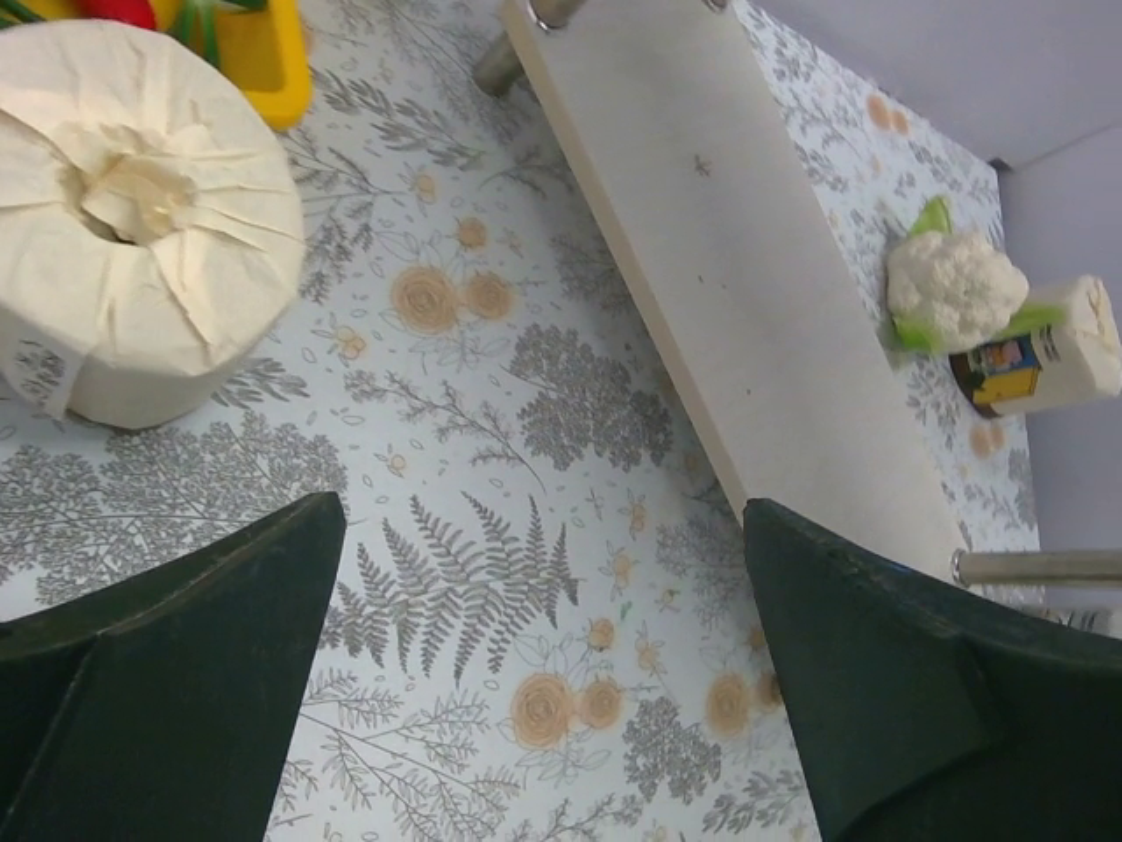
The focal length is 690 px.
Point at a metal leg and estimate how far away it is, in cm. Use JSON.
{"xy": [1096, 569], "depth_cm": 44.4}
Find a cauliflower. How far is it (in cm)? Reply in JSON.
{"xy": [956, 290], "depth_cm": 59.8}
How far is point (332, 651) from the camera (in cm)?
32.8
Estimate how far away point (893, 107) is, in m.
0.72
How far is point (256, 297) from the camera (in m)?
0.23
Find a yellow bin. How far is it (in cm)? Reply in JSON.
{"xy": [258, 42], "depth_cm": 30.9}
